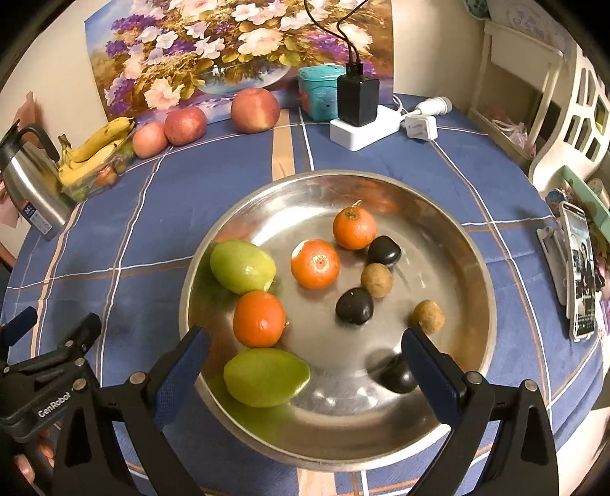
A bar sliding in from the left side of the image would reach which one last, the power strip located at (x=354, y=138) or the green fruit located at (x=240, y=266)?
The power strip

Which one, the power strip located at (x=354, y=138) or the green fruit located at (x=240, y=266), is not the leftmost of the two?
The power strip

